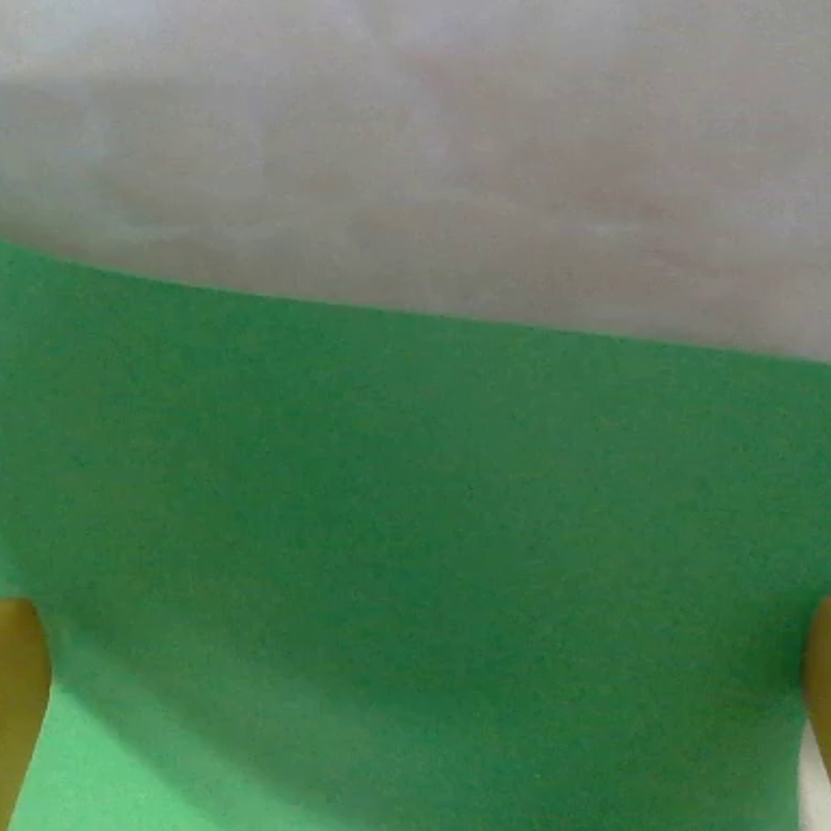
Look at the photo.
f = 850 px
The axial distance from the jaws to the green paper at pixel column 365, row 570 is 0.9 cm.
To aim the arm at the green paper at pixel column 365, row 570, jog it 0.7 cm to the left and 0.3 cm up.
